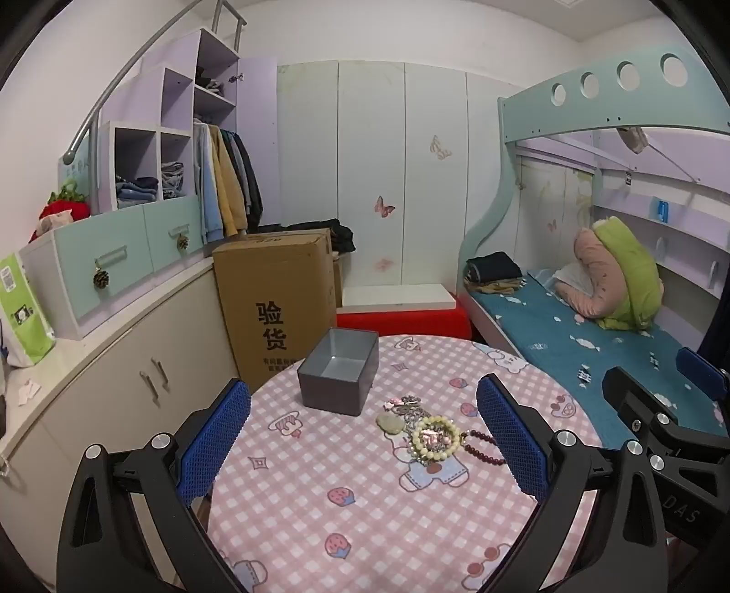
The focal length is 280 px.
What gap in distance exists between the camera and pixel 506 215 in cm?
161.1

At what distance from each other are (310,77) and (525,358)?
1871mm

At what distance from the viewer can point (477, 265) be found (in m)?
1.540

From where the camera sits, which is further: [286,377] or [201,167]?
[201,167]

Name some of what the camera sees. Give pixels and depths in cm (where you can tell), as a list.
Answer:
- pale flat stone pendant (390, 424): 37.2 cm
- dark red bead bracelet (483, 447)
- round tabletop (319, 515): 24.6 cm
- bed (593, 346): 95.3 cm
- cream bead bracelet (435, 436)
- grey open box (340, 370)

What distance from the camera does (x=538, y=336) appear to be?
1.070 m

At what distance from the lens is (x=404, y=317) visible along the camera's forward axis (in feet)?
4.923

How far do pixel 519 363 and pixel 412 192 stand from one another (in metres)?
1.348

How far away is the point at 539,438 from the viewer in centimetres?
6.2

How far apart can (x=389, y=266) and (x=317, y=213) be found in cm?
55.9

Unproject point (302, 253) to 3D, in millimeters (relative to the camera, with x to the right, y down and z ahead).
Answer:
(-205, -178, 978)

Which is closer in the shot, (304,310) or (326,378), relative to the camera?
(326,378)

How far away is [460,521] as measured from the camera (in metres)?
0.227

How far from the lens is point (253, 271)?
1.006m

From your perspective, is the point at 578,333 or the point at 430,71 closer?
the point at 578,333

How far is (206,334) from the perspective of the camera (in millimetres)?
970

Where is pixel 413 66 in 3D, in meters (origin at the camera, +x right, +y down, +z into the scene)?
(0.322, -1.449, 1.244)

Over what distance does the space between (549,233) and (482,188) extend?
0.631 m
